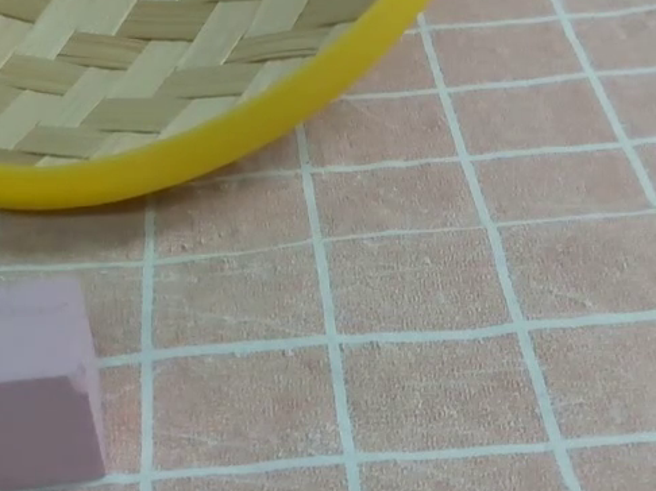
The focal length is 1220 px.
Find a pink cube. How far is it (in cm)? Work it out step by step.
Position in the image: (15, 383)
Endpoints: (3, 289), (28, 485)
Apparent span = sqrt((28 - 3)**2 + (485 - 289)**2) = 198 px
True span ~ 4.7 cm
Distance from the camera = focal length * true span / apparent span = 1220 * 4.7 / 198 = 29.0 cm
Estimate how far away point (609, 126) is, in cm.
38.3
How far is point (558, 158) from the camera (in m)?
0.372
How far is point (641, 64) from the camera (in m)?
0.409
